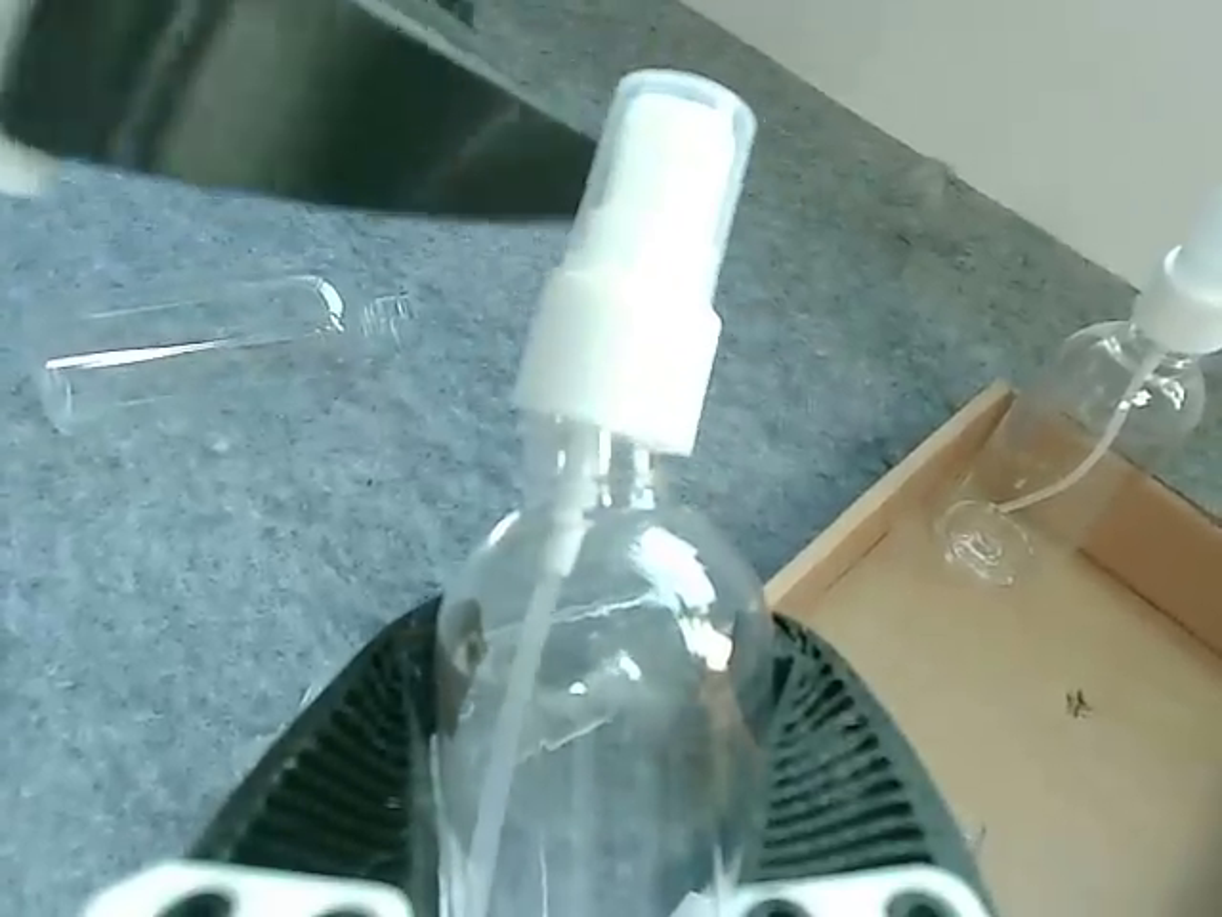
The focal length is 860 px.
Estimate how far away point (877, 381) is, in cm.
34.3
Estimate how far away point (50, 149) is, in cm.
6.2
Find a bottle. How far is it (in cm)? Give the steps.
Pixel: (1110, 411)
Edge pixels: (1060, 351), (1166, 457)
Span in pixels = √((1166 − 1060)² + (457 − 351)²) = 150 px
Real span ≈ 3.9 cm
Depth = focal length × real span / span in pixels = 860 × 3.9 / 150 = 22.4 cm
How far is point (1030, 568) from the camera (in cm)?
29.3
